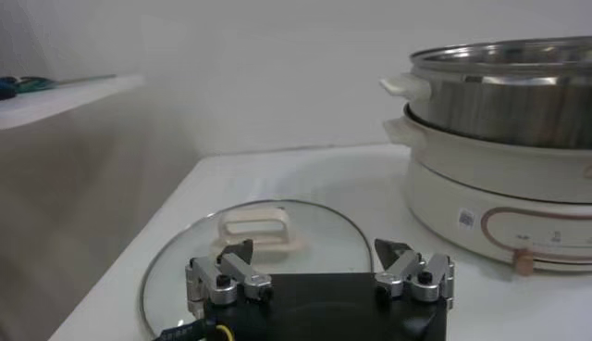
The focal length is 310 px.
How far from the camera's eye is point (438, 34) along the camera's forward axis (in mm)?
628

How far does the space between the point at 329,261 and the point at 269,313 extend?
244mm

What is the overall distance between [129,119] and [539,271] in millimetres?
814

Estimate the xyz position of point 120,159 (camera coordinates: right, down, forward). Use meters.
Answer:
(-0.448, -0.040, 0.775)

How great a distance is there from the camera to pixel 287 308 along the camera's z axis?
0.470 feet

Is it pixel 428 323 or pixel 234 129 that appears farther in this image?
pixel 234 129

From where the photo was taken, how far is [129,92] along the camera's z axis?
70.4cm

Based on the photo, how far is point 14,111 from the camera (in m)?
0.329

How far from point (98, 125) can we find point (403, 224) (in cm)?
73.1

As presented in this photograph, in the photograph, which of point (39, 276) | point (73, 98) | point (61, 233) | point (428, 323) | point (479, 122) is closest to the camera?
point (428, 323)

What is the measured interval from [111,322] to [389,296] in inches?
12.31

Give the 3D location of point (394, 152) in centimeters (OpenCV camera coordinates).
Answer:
(21.6, -5.1, 66.9)

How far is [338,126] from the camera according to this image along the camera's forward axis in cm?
71.8

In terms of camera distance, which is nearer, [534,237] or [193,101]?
[534,237]

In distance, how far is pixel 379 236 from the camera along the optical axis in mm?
411

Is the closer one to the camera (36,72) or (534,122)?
(534,122)

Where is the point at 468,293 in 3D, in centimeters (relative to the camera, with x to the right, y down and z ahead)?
(17.8, 12.1, 31.3)

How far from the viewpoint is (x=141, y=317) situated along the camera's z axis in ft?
1.065

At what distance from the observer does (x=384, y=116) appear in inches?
27.66

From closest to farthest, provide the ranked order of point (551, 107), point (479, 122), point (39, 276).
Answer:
point (551, 107)
point (479, 122)
point (39, 276)

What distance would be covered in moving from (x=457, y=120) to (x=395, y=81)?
97 millimetres

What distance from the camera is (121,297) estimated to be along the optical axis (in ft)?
1.157

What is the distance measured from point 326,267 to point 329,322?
0.788ft
